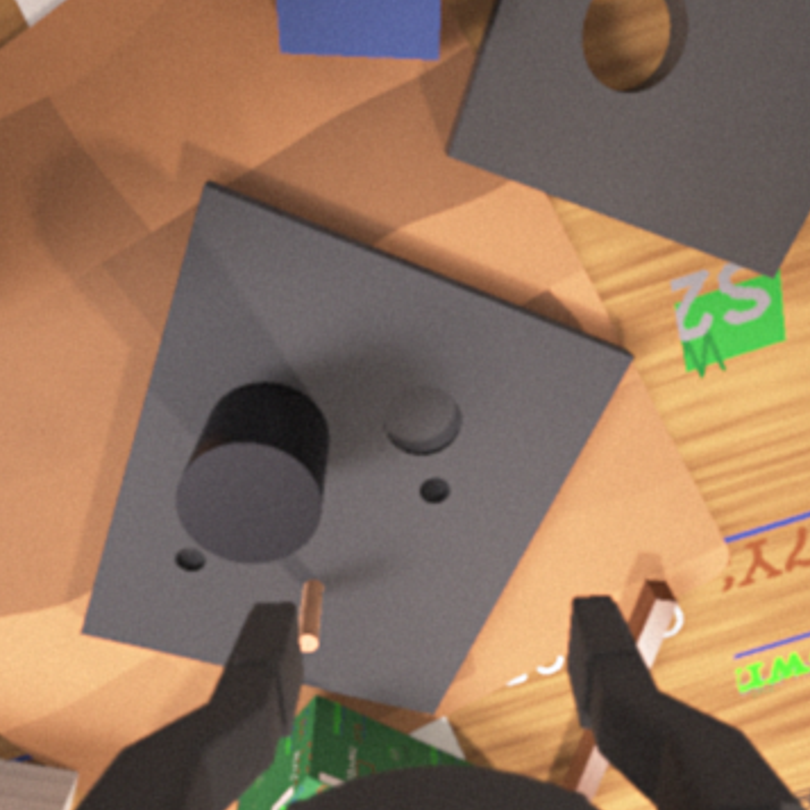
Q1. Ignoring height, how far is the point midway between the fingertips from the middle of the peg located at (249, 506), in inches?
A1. 2 in

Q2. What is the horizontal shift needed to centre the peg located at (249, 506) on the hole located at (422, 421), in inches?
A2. 2 in

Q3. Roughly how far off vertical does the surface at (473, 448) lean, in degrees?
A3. 90°

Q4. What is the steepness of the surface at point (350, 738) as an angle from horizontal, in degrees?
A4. 90°

